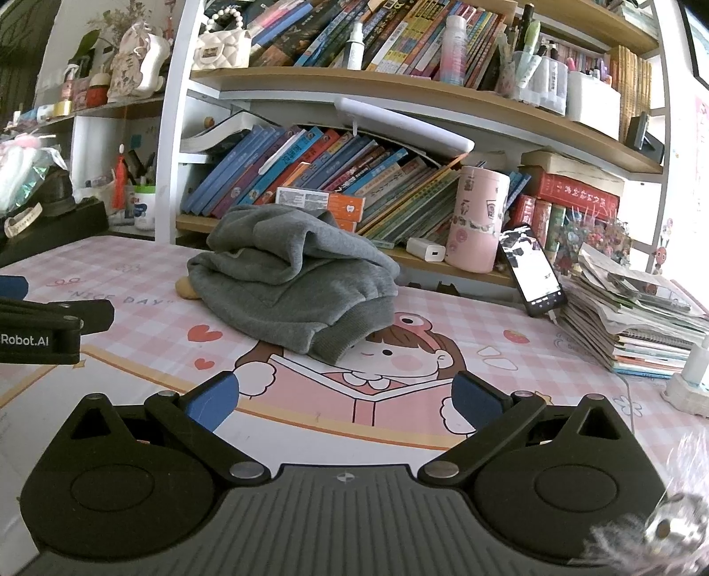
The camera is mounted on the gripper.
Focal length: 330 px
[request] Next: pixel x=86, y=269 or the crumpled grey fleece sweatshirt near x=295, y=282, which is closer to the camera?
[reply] the crumpled grey fleece sweatshirt near x=295, y=282
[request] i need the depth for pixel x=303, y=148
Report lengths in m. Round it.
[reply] ~0.54 m
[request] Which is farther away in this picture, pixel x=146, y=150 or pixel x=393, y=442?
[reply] pixel x=146, y=150
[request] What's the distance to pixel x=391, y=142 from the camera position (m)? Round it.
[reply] ~0.51 m
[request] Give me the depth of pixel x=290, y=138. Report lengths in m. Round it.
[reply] ~0.54 m
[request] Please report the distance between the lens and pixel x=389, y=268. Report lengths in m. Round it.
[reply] ~0.37 m
